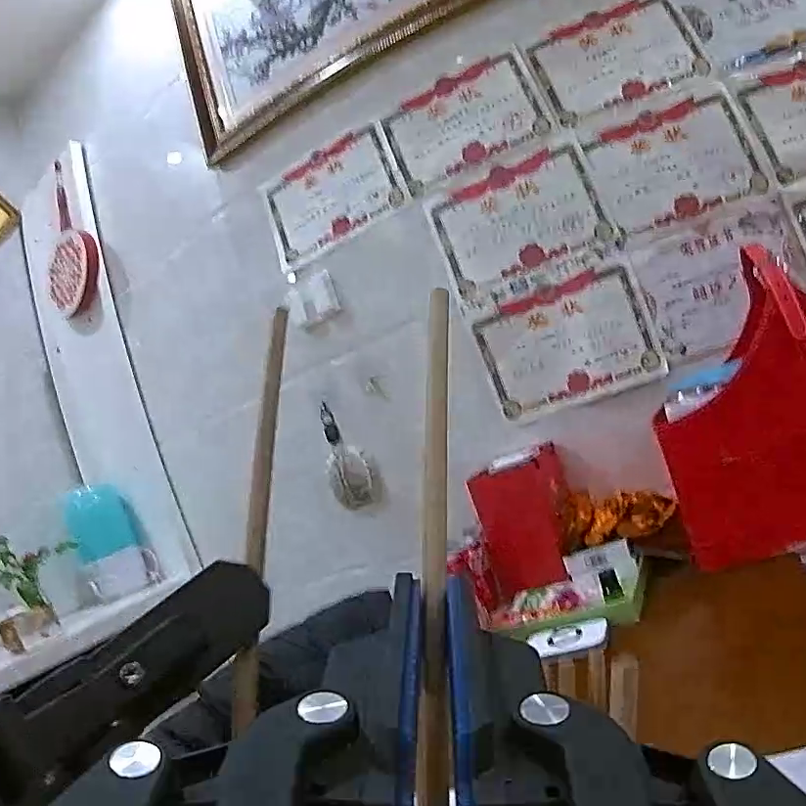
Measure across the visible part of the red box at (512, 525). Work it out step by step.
True size: about 11.7 cm
Edges: (483, 534), (562, 510)
Size in the image = sqrt((562 - 483)^2 + (534 - 510)^2) = 83 px
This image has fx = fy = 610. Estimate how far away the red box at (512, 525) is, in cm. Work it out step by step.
Depth = focal length * true size / size in the image = 610 * 11.7 / 83 = 86.0 cm
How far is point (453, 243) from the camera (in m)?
0.958
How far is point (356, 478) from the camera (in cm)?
110.8
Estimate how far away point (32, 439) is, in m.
1.337
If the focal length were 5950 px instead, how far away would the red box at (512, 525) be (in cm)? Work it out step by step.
Depth = focal length * true size / size in the image = 5950 * 11.7 / 83 = 838.7 cm
